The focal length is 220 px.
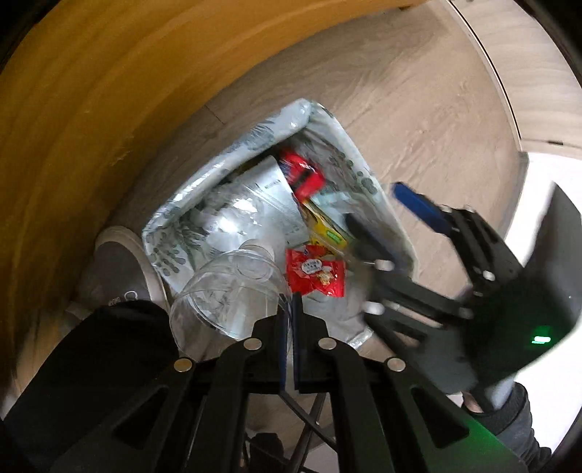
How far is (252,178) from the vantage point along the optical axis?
11.13 inches

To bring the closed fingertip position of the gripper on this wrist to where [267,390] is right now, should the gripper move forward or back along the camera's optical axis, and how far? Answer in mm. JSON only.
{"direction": "back", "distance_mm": 64}

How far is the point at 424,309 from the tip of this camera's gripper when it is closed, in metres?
0.078

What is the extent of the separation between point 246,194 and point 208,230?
6.8cm

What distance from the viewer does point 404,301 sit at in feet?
0.343

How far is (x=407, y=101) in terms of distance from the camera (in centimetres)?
38.2

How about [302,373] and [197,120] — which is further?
[197,120]

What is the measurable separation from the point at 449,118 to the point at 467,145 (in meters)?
0.111

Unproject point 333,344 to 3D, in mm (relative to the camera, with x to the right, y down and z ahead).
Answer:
(17, 38, 78)

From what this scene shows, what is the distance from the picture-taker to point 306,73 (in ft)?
1.049

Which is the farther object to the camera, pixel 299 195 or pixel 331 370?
pixel 299 195

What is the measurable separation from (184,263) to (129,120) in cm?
14.4

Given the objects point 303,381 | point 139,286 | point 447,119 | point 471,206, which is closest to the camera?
point 303,381

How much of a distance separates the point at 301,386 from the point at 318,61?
1.542 ft

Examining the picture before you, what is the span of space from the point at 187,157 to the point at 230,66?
0.168 meters

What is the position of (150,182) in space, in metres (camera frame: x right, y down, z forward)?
(-0.223, -0.102, 0.308)

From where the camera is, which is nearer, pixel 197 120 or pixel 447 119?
pixel 197 120

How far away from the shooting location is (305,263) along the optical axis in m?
0.331

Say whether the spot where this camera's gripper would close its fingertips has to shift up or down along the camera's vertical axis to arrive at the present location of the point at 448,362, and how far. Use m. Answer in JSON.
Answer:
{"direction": "down", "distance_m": 0.028}

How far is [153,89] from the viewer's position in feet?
0.400

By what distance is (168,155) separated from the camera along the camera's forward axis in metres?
0.305

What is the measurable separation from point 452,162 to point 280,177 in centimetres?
50.1

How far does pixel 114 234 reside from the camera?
0.913ft

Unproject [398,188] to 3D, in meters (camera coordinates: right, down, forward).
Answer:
(0.071, -0.036, 0.128)

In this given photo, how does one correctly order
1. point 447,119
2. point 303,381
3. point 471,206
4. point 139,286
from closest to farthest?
point 303,381 → point 139,286 → point 447,119 → point 471,206

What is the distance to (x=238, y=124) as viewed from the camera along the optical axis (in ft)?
1.057

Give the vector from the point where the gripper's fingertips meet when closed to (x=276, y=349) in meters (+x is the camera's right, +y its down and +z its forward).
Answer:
(-0.004, 0.006, -0.049)
